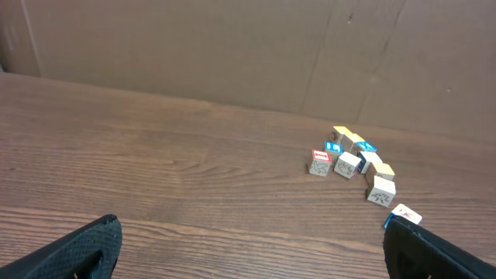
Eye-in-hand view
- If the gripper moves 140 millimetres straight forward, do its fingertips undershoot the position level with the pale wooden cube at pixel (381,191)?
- Yes.
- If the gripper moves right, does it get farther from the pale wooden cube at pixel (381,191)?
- No.
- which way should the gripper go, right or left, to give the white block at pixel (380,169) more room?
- Left.
